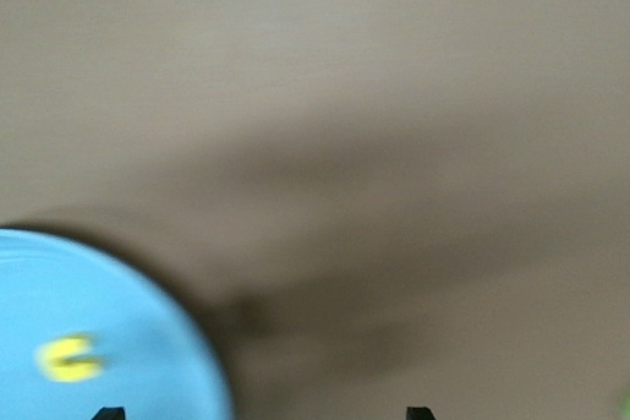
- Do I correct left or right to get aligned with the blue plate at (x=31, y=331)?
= left
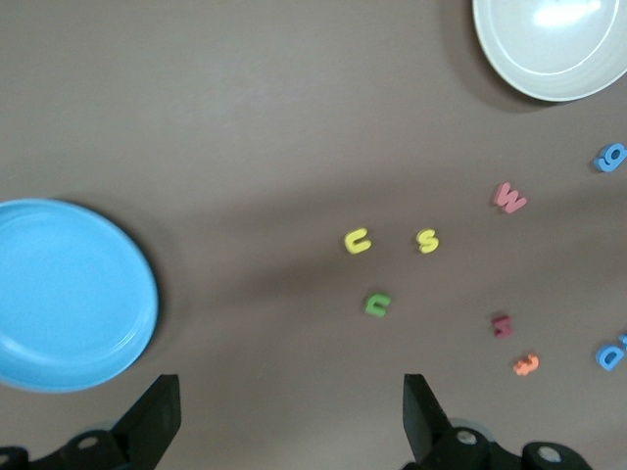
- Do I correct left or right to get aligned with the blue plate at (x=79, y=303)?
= left
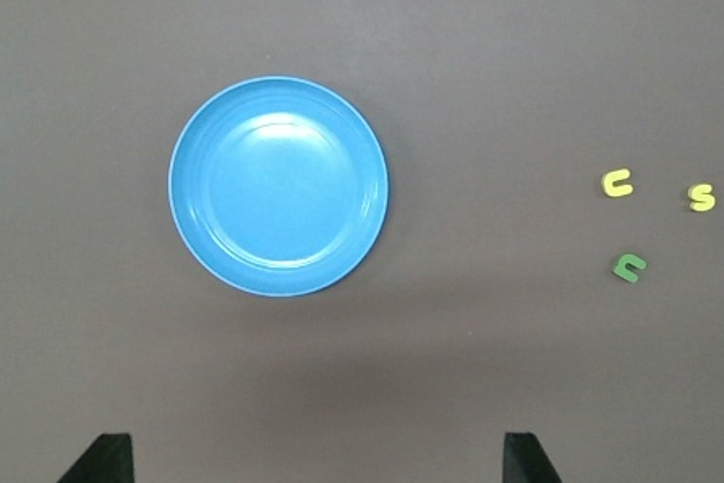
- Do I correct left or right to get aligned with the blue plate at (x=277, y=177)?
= left
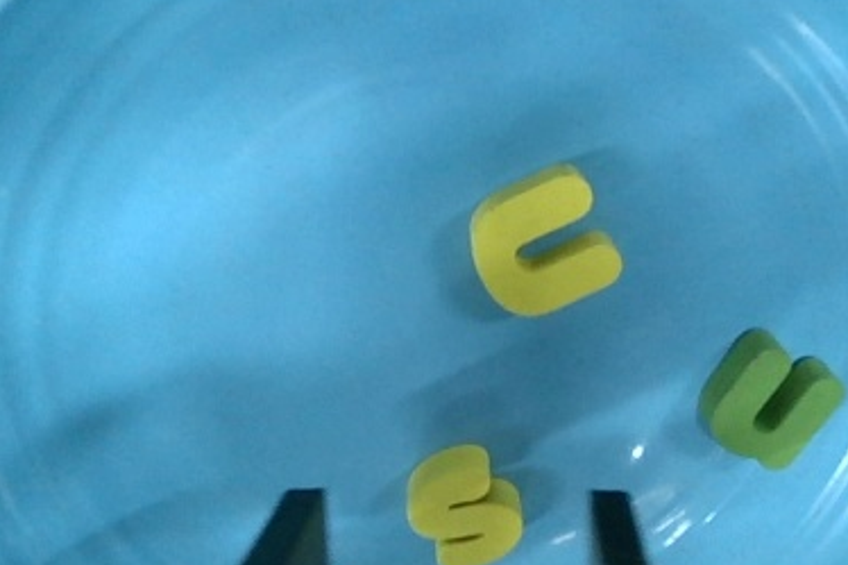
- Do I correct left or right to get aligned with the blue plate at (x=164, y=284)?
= left
